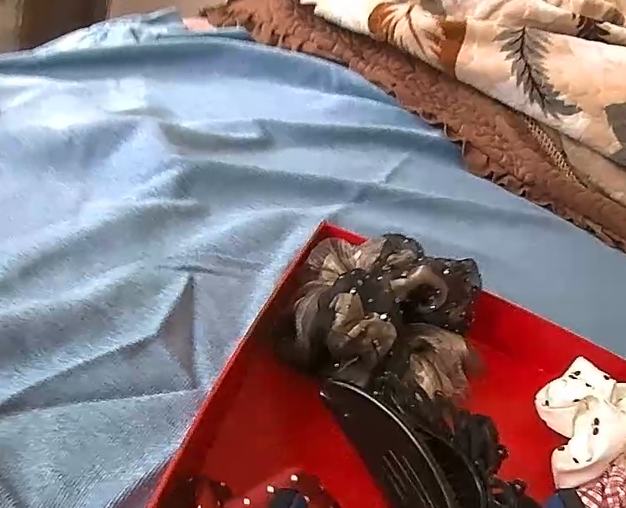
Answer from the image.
Between the black hair comb clip at pixel column 441, row 483 and the white spotted scrunchie at pixel column 598, row 420, the nearer to the camera turns out to be the black hair comb clip.
The actual distance between the white spotted scrunchie at pixel column 598, row 420 and the red tray at pixel column 276, row 412 is close to 146 millimetres.
Looking through the camera, the red tray at pixel column 276, row 412 is about 190 millimetres away.
The estimated distance from the black hair comb clip at pixel column 441, row 483 to the dark grey scrunchie at pixel column 382, row 314 is 80 millimetres.
From the viewpoint of this photo, the surface at column 72, row 174 is 311 millimetres away.
The distance between the camera and the dark grey scrunchie at pixel column 382, row 314 comes out to 199 millimetres.
Relative to the camera, the surface at column 174, row 41 is deeper than the surface at column 401, row 419 by 354 millimetres.
As the crow flies, the surface at column 299, row 41 to the surface at column 381, row 340 is 523 millimetres.
